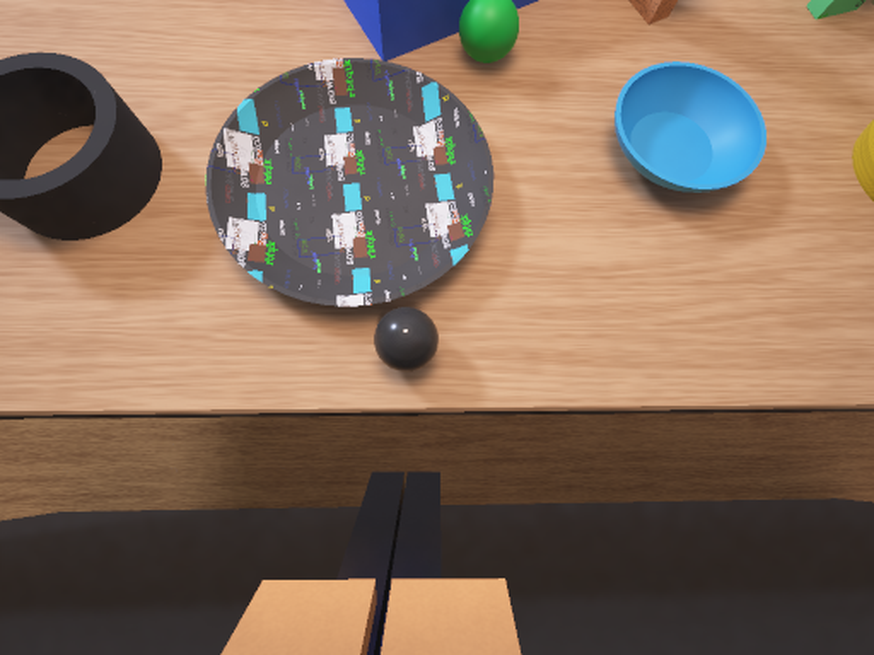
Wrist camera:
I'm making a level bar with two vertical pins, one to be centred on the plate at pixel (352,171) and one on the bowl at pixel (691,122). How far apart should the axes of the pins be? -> ~8.9 inches.
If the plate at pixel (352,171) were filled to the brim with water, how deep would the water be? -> ~0.6 inches.
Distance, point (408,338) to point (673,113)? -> ~10.4 inches.
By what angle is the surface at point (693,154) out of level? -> ~0 deg.
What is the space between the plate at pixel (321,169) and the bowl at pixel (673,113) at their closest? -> ~3.3 inches.
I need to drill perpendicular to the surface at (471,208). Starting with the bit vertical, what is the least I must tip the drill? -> ~35 deg.
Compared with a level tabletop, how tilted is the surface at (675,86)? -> ~53 deg.
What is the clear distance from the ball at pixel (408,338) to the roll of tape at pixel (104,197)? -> ~7.0 inches.
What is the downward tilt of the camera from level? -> ~74 deg.
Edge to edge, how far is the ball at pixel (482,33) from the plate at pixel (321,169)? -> ~1.5 inches.
